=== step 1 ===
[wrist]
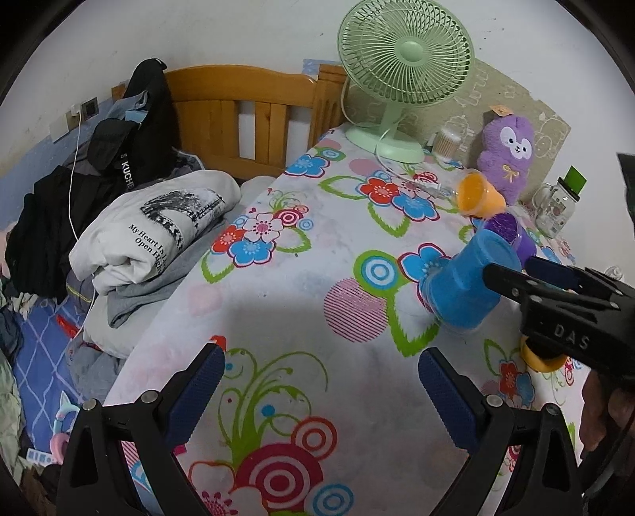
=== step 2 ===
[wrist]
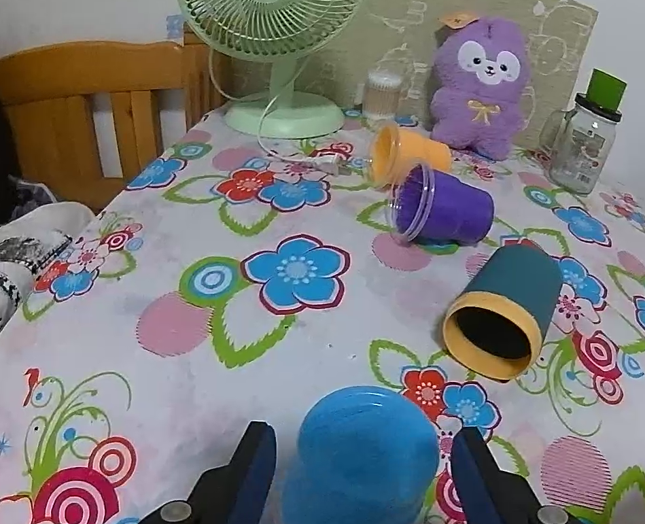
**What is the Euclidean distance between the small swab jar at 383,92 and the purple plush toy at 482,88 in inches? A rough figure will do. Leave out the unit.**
6

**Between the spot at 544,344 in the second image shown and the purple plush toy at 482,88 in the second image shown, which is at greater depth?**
purple plush toy at 482,88 in the second image shown

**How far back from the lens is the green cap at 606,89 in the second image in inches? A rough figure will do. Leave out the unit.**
17

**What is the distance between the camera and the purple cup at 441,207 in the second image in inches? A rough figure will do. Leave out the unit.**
13

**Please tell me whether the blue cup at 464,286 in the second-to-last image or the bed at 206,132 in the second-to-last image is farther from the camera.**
bed

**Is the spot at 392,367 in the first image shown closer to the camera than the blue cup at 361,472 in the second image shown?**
no

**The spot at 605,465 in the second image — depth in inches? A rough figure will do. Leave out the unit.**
8

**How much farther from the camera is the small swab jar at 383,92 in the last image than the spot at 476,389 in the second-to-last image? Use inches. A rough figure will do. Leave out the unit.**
21

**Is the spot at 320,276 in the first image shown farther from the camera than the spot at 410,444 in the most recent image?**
yes

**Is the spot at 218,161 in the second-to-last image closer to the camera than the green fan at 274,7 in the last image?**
no

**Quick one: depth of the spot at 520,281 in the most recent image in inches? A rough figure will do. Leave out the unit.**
10

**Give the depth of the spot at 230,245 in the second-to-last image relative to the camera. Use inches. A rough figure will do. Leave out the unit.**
9

